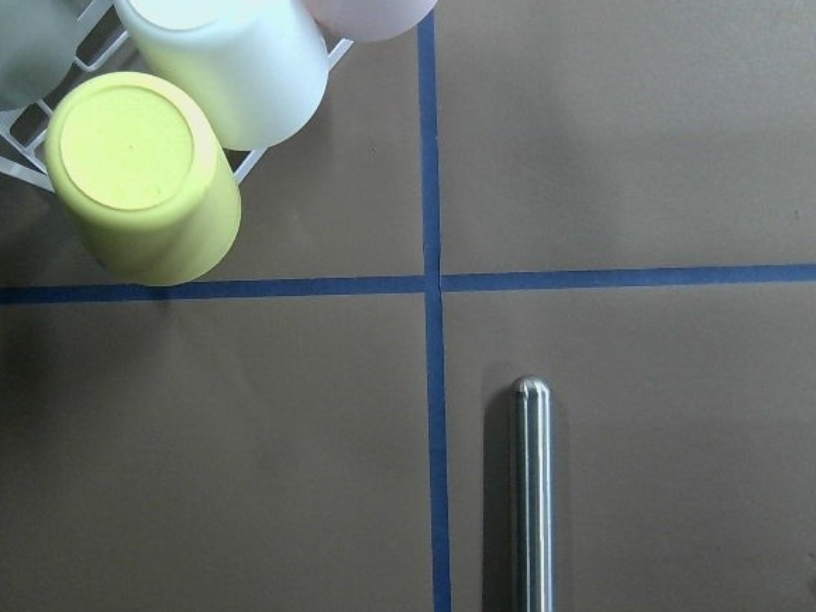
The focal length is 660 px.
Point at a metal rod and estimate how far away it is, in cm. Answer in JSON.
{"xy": [532, 416], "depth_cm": 35.4}
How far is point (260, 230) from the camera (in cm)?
37.7
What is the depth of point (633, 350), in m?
0.368
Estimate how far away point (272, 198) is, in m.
0.377
